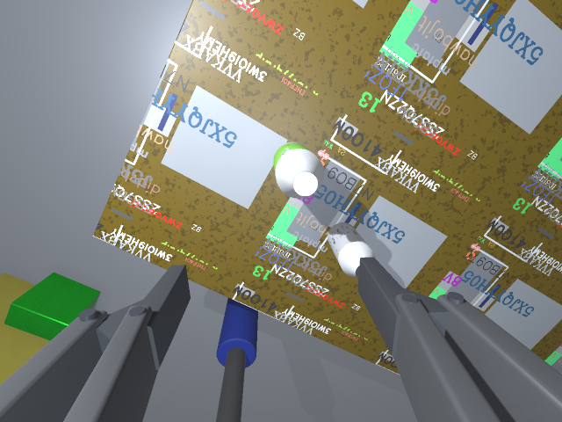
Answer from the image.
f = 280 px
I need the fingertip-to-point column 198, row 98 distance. 0.447 meters
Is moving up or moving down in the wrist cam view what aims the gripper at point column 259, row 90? Up
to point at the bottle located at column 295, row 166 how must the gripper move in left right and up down 0.032 meters right, then 0.007 meters up
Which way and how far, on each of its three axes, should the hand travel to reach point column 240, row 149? 0.054 meters left, then 0.014 meters up, then 0.419 meters forward
